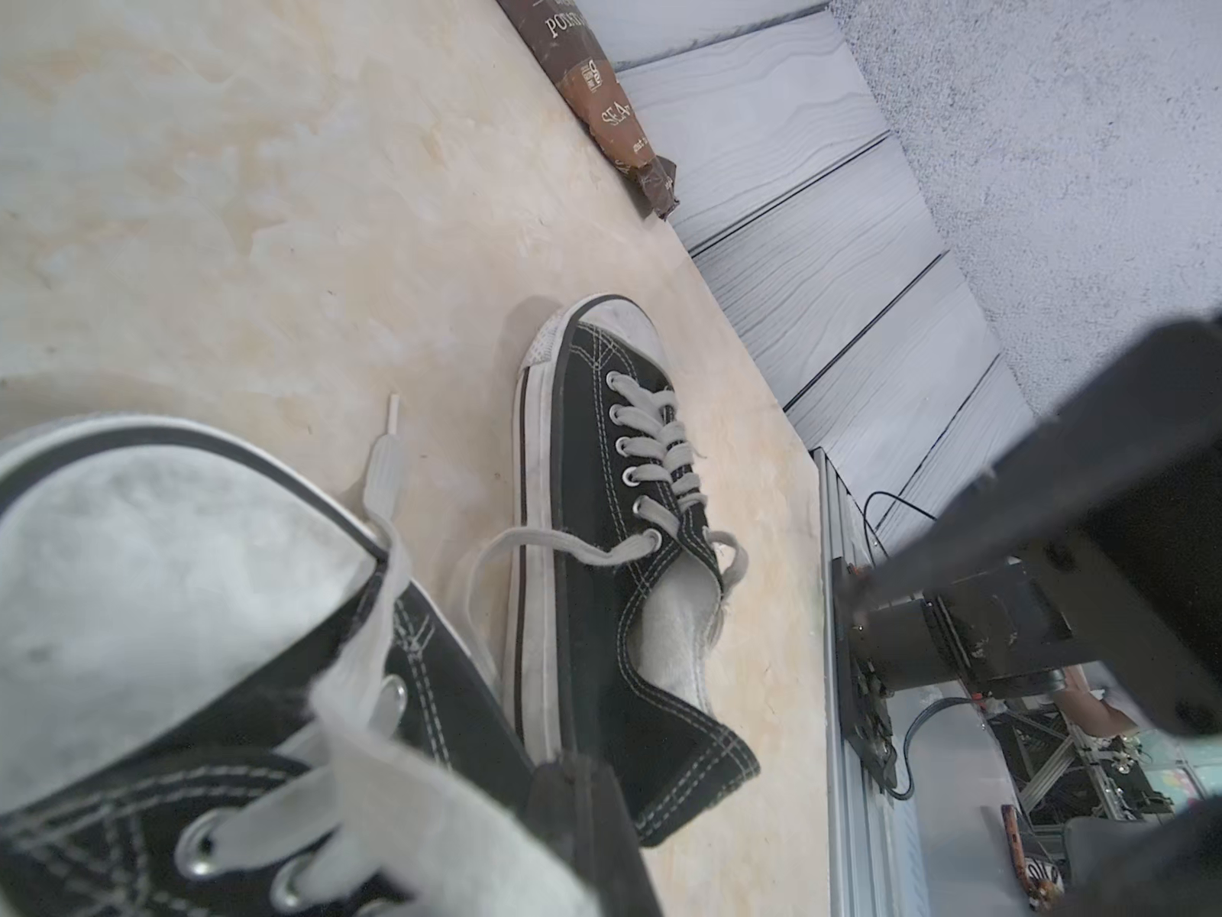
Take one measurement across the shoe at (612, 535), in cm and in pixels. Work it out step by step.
Real size ≈ 21.0 cm
Edges: (583, 301), (651, 845)
Size in pixels = √((651 - 583)² + (845 - 301)²) = 548 px
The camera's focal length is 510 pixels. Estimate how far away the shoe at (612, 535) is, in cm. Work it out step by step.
Depth = focal length × real size / size in pixels = 510 × 21.0 / 548 = 19.5 cm
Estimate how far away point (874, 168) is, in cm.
53.2
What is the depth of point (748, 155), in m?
0.563
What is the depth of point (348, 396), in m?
0.172
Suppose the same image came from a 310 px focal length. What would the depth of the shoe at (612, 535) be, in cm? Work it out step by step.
Depth = focal length × real size / size in pixels = 310 × 21.0 / 548 = 11.9 cm
